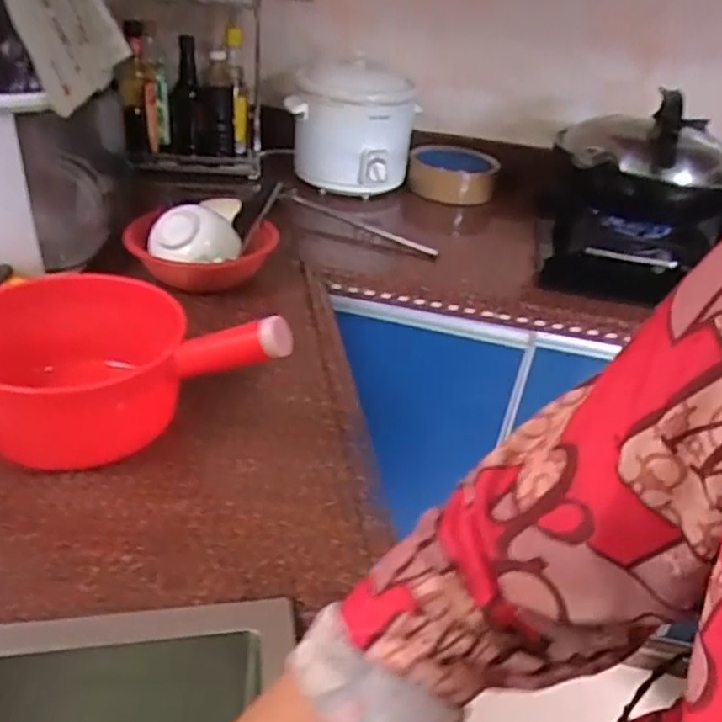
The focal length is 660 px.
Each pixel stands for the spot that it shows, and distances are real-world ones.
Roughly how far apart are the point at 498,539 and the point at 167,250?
2.152 ft

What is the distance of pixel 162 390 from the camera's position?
1.990 feet

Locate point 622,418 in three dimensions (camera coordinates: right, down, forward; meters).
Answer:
(0.096, 0.021, 0.242)

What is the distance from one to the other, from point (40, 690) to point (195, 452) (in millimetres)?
229

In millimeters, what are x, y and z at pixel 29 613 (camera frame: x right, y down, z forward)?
(-241, 183, 476)

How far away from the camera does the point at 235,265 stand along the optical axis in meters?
0.831

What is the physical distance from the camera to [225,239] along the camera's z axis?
879 millimetres

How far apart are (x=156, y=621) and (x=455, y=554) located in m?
0.271

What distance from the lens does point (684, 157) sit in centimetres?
96.4

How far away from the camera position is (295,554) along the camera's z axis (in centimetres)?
54.5

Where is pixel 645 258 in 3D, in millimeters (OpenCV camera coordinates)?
(486, -175, 1123)

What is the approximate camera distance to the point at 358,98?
3.514 ft

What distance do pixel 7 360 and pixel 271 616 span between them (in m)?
0.377

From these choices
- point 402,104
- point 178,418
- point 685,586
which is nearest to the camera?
point 685,586

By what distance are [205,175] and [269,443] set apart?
2.432ft

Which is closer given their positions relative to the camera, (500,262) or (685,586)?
(685,586)

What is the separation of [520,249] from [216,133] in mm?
595

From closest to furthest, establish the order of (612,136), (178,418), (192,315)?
(178,418) → (192,315) → (612,136)

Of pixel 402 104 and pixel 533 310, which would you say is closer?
pixel 533 310

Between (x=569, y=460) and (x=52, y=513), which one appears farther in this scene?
(x=52, y=513)

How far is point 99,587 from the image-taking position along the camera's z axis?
500mm

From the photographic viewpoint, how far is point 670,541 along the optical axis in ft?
0.768

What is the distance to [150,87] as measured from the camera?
3.765ft
